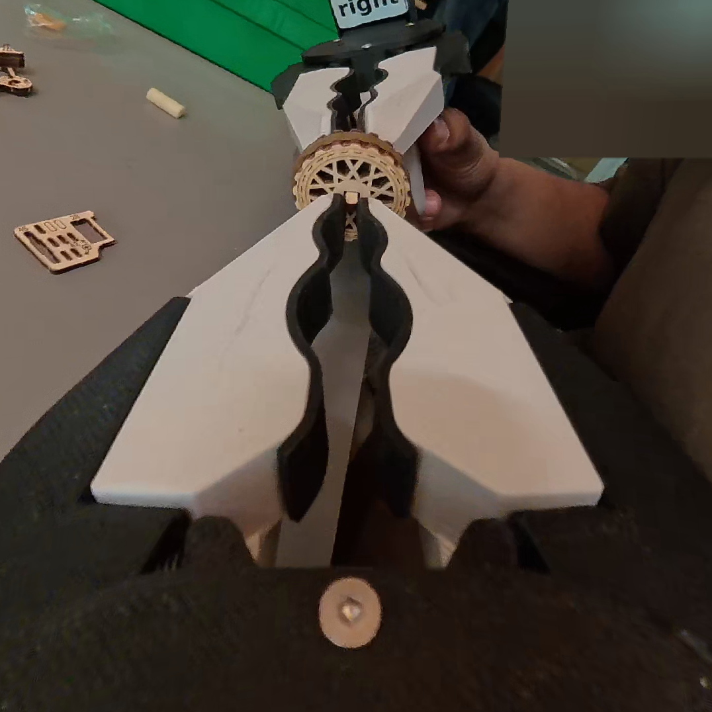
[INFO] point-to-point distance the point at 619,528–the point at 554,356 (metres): 0.03
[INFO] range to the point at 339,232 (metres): 0.12
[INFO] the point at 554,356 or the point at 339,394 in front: point at 554,356
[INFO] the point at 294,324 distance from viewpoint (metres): 0.09
